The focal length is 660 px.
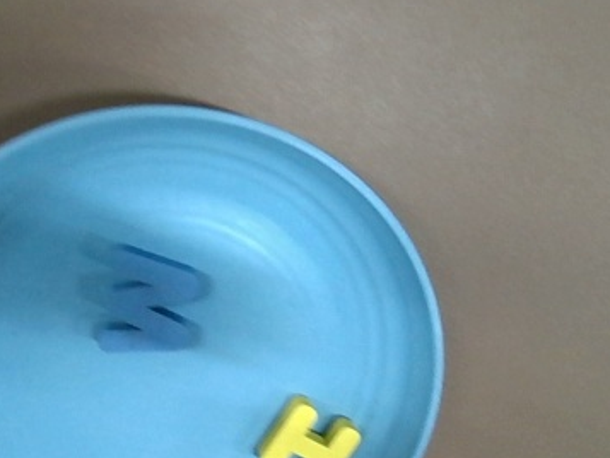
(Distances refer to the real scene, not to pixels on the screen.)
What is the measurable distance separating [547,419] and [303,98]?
17.2 centimetres

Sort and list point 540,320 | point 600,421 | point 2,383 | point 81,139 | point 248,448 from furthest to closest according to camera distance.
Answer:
1. point 600,421
2. point 540,320
3. point 248,448
4. point 2,383
5. point 81,139

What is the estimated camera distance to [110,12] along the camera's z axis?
0.208 metres

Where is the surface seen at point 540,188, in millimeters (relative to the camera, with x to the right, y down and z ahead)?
(87, -15, 260)

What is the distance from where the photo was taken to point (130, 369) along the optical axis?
236 mm

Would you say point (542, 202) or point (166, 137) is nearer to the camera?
point (166, 137)

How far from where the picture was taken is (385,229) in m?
0.224

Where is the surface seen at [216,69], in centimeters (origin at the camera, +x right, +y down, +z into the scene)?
(-3.0, -5.3, 22.0)

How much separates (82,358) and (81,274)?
3.2 centimetres

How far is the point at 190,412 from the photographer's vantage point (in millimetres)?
246

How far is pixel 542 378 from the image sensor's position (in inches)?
11.18

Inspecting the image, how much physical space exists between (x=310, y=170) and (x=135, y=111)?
59 millimetres

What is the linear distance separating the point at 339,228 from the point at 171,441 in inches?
4.09

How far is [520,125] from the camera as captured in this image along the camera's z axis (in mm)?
252

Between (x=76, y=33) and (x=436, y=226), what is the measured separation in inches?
5.70

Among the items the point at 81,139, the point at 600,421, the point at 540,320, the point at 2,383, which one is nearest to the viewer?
the point at 81,139

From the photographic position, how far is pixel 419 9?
0.232 meters

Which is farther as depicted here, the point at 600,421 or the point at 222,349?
the point at 600,421

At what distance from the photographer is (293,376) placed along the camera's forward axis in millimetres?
251

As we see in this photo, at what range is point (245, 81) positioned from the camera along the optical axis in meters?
0.224

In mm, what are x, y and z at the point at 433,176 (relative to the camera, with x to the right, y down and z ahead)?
(46, -19, 249)

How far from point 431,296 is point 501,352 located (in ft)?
0.212
